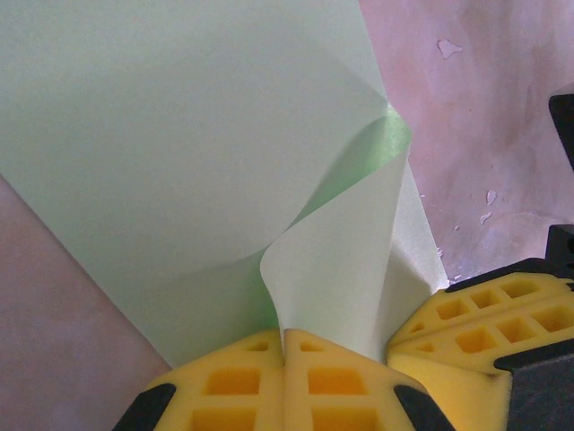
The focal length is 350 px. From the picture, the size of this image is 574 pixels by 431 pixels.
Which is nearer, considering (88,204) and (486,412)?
(88,204)

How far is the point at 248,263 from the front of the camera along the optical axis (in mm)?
90

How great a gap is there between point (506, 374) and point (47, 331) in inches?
4.37

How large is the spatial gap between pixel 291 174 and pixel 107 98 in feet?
0.153

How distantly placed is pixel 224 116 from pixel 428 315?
104 millimetres

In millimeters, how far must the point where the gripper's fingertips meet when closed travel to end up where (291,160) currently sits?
50

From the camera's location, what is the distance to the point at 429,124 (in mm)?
128

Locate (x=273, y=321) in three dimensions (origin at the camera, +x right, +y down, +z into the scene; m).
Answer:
(-0.002, 0.028, 0.097)

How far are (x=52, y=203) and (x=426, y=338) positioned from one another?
4.60 inches

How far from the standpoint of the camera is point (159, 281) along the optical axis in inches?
3.07

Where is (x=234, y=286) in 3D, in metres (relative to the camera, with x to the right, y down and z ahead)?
(-0.012, 0.017, 0.089)

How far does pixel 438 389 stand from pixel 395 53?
0.108 m

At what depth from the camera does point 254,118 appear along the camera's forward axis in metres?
0.087

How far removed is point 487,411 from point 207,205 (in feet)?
0.320

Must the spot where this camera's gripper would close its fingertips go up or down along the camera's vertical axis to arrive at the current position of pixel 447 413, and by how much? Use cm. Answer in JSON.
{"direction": "down", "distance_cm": 2.8}

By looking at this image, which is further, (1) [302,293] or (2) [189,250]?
(1) [302,293]

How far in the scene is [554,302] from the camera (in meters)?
0.110

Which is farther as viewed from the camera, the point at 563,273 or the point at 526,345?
the point at 563,273

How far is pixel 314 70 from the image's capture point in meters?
0.095

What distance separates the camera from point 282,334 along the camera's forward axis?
3.41 inches

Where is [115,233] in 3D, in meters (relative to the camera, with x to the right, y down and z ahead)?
(-0.034, 0.003, 0.071)

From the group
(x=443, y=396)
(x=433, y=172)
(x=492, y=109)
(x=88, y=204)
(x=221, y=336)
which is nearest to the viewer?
(x=88, y=204)

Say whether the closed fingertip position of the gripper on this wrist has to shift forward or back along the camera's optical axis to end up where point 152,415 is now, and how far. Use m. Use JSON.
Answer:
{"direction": "back", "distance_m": 0.039}

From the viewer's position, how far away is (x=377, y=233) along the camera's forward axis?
11.7 centimetres

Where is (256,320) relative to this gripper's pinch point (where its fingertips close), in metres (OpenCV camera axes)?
(-0.007, -0.007, 0.000)

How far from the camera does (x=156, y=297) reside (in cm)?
7.8

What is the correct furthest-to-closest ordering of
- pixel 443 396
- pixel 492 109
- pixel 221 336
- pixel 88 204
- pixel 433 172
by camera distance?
1. pixel 492 109
2. pixel 433 172
3. pixel 443 396
4. pixel 221 336
5. pixel 88 204
